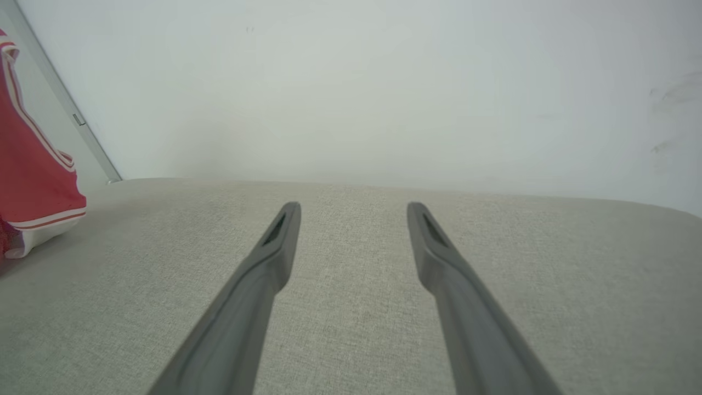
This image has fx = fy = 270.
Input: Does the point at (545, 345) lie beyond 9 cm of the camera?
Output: yes
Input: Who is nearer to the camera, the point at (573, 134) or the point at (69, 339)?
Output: the point at (69, 339)
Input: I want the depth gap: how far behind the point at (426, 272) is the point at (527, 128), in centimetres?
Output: 39.7 cm
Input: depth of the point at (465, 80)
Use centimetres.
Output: 46.6 cm
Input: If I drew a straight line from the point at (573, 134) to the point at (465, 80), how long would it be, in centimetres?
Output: 21.6 cm
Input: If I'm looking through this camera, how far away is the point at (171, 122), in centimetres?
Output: 68.7 cm
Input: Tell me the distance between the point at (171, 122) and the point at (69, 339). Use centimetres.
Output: 58.6 cm
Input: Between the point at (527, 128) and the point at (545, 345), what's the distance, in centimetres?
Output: 40.5 cm
